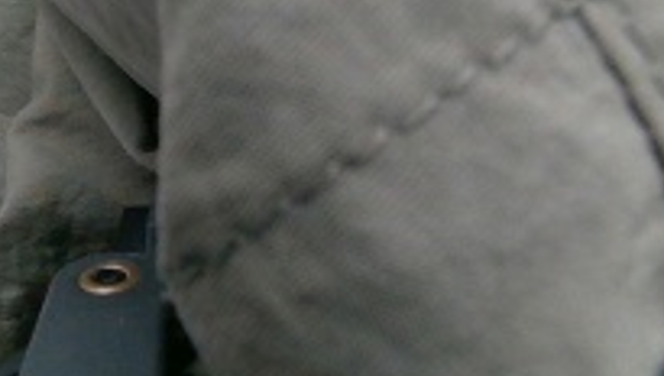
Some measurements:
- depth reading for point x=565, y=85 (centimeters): 5.7
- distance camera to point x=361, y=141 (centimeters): 5.8
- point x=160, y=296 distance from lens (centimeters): 8.0
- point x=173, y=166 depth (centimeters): 6.2
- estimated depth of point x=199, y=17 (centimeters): 5.9
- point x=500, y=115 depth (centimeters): 5.7
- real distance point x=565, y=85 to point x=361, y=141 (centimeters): 1.6
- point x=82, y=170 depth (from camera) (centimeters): 10.8
